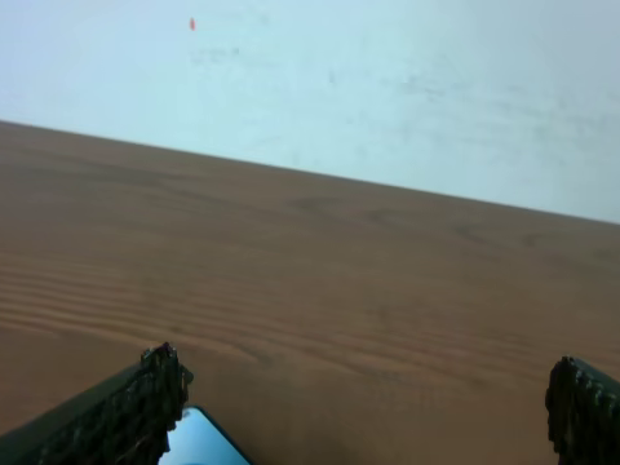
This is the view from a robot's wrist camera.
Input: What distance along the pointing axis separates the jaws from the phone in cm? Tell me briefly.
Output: Roughly 8.9 cm.
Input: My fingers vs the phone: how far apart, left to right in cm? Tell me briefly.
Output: Close to 9.4 cm to the left.
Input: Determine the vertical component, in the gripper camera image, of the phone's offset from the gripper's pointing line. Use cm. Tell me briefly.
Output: Looks like 14.0 cm down.
